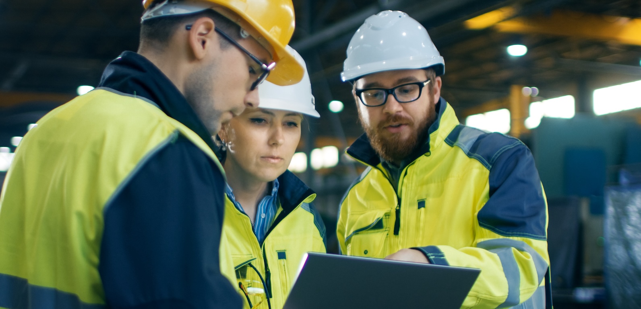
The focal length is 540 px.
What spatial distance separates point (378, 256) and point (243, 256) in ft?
1.97

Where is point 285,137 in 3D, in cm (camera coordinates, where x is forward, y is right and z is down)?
(229, -15, -7)

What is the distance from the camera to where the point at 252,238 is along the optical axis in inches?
80.7

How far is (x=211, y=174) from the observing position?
102 centimetres

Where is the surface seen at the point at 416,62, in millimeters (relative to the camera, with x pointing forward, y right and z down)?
(2361, 424, -404)

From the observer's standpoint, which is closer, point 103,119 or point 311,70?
point 103,119

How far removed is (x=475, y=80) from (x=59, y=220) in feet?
65.7

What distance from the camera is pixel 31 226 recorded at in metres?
1.09

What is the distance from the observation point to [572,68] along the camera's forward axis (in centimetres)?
1684

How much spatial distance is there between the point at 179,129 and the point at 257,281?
1.16 m

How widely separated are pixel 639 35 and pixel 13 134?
1438cm

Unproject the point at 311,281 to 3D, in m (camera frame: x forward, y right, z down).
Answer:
(1.43, -0.02, 0.34)

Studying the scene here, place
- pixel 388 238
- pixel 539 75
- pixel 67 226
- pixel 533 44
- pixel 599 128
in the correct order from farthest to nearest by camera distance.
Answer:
pixel 539 75, pixel 533 44, pixel 599 128, pixel 388 238, pixel 67 226

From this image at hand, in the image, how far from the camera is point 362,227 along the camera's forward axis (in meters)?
2.40

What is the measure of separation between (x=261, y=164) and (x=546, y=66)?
55.8 ft

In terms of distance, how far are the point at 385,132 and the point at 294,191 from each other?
19.1 inches

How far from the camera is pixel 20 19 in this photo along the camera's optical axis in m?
14.0

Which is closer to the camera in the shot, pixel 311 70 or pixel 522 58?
pixel 311 70

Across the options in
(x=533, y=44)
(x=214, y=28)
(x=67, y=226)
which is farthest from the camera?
(x=533, y=44)

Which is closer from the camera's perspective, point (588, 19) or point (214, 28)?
point (214, 28)

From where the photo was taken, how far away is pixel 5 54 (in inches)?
607

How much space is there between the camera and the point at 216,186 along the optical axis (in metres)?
1.03

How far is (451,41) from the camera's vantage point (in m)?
11.8
